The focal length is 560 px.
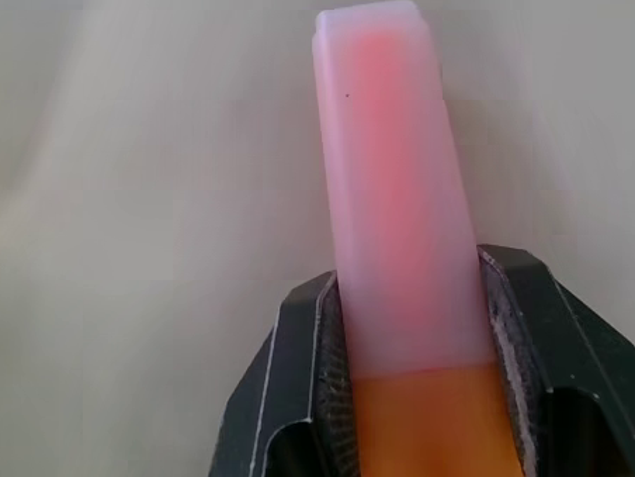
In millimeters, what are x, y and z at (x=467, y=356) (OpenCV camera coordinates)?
(24, 19, 86)

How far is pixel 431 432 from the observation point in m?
0.083

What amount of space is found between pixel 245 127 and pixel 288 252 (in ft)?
0.098

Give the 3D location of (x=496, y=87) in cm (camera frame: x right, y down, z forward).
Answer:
(3.7, -3.1, 11.5)

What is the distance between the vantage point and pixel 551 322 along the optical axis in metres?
0.069

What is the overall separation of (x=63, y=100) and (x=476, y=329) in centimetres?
10.6

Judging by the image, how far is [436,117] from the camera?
10.1 centimetres

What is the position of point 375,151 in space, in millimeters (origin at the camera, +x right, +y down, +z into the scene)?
(11, -16, 100)

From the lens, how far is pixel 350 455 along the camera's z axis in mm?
77

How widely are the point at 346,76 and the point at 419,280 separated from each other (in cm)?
4.2

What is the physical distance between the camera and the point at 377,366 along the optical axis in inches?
3.43

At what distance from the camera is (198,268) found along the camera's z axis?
4.29 inches

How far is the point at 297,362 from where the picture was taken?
72 mm

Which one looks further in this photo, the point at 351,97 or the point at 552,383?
the point at 351,97

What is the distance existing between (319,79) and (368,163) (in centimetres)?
2.3

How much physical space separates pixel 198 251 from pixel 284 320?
34 mm

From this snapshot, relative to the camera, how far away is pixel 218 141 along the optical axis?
0.117 meters

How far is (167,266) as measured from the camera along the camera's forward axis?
11.2cm

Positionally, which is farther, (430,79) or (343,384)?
(430,79)

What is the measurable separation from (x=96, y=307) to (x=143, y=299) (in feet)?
0.035
